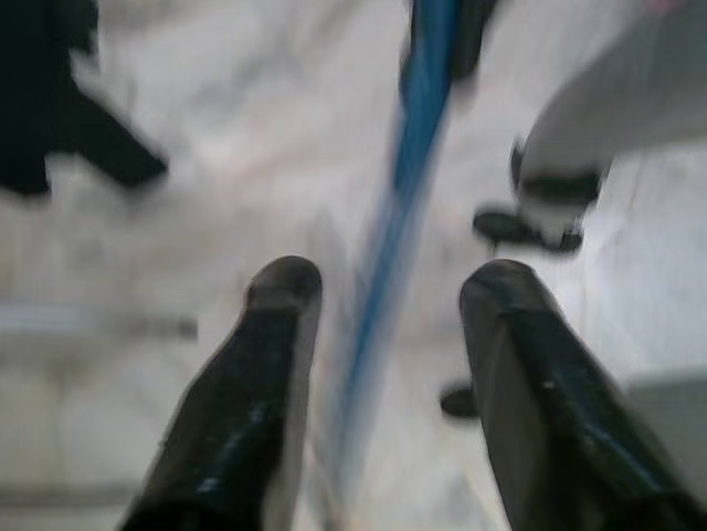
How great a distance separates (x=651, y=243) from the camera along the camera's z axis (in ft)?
2.668

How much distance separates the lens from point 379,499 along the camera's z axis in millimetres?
754

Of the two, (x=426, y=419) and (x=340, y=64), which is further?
(x=340, y=64)

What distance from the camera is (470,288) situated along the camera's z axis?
0.344ft

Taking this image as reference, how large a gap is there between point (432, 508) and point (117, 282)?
0.717m

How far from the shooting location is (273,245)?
0.850 meters

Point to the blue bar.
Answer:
(398, 221)

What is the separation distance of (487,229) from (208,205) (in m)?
0.534

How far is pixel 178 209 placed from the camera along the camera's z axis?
34.30 inches

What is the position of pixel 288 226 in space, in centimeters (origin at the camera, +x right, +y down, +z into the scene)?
(-12.3, -7.7, 85.2)

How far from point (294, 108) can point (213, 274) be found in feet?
1.194

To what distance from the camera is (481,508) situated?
74.5cm

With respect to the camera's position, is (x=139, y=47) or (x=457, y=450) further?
(x=139, y=47)

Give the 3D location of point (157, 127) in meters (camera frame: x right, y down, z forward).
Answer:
(-0.399, -0.283, 0.899)

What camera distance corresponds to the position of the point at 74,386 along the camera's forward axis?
85.0 centimetres

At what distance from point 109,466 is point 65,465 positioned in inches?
3.55

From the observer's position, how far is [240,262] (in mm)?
850
